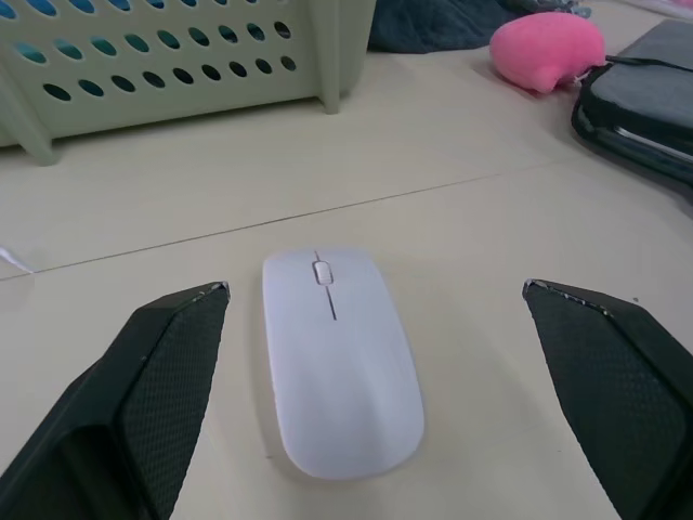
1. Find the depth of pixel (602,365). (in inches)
2.9
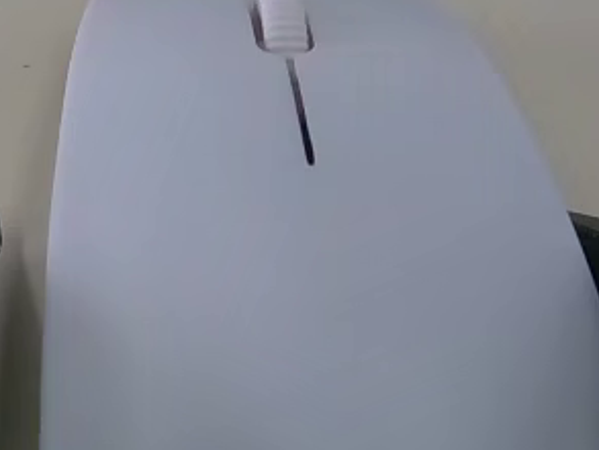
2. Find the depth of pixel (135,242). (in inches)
3.3
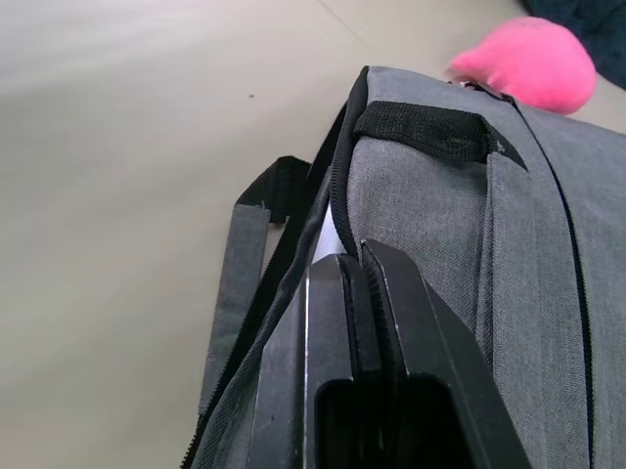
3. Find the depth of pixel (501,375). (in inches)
3.5
